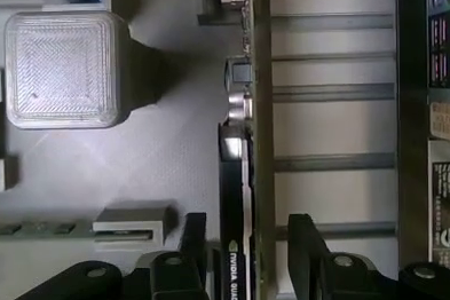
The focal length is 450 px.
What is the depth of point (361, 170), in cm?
25.4
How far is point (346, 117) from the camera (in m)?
0.254
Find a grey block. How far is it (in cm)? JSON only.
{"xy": [66, 69], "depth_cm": 10.9}
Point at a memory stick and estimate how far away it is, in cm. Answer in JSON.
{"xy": [22, 229], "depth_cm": 24.1}
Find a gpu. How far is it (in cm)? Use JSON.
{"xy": [245, 95], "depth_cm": 17.4}
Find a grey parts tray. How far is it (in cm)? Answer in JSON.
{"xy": [171, 152], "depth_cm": 24.8}
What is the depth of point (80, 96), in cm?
10.9
